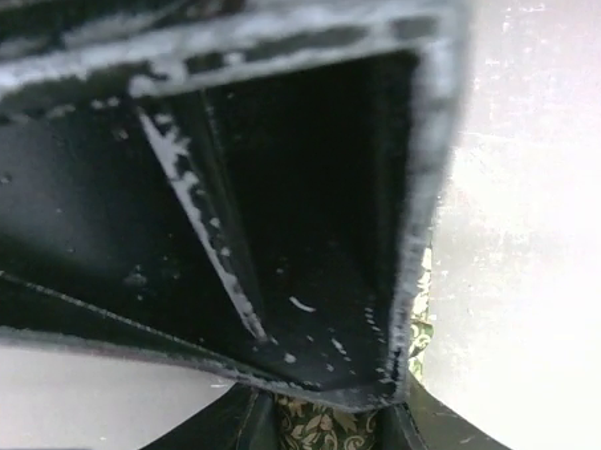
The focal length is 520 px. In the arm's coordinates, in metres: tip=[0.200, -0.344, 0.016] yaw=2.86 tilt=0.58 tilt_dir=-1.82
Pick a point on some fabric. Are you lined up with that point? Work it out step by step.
Fabric: at (329, 449)
Where the gripper would land: (329, 364)
Error right in the image ≈ 0.000 m
Error up in the image ≈ -0.015 m
Image right, in the arm's axes = (cos(yaw), sin(yaw)) = (cos(2.86), sin(2.86)) = (-0.961, 0.278)
Image up, in the arm's axes = (-sin(yaw), cos(yaw)) = (-0.278, -0.961)
Move = error right × image right + error up × image up = 0.000 × (-0.961, 0.278) + (-0.015) × (-0.278, -0.961) = (0.004, 0.014) m
New position = tip + move = (0.200, -0.344) + (0.004, 0.014) = (0.204, -0.330) m
Length of the move = √(0.004² + 0.014²) = 0.015 m
Lined up (within 0.02 m)? 0.015 < 0.02, so yes
